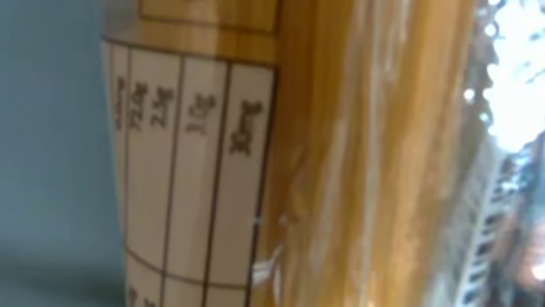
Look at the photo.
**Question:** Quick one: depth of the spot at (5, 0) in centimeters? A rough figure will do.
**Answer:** Measured from the camera, the spot at (5, 0) is 22 cm away.

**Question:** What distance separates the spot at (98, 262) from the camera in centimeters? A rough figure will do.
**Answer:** The distance from the camera to the spot at (98, 262) is 25 cm.

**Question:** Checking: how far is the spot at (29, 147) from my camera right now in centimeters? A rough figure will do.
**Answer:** The spot at (29, 147) is at a depth of 23 cm.

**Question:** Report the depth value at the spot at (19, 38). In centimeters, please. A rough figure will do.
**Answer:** In camera coordinates, the spot at (19, 38) has a depth of 22 cm.

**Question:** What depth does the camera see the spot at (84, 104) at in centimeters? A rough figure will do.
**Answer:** The camera sees the spot at (84, 104) at a depth of 23 cm.

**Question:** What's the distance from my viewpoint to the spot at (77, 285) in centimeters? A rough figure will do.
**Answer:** The camera is separated from the spot at (77, 285) by 25 cm.

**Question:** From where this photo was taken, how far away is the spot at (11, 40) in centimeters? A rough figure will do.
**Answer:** The spot at (11, 40) is at a depth of 22 cm.

